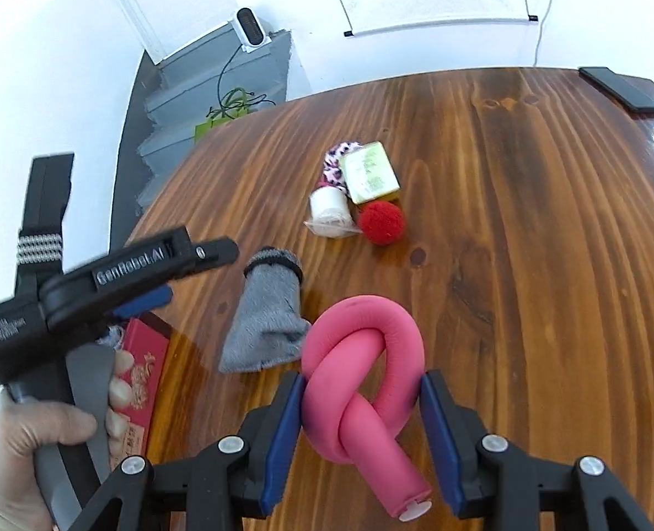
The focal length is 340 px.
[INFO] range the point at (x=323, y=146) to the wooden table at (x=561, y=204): 33.1 cm
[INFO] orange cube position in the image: no orange cube visible
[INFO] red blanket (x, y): no red blanket in view
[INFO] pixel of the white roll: (x=330, y=207)
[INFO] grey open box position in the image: not visible
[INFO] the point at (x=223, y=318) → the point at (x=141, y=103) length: 194.2 cm
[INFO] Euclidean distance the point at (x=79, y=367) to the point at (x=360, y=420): 15.0 cm
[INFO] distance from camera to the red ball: 29.7 cm
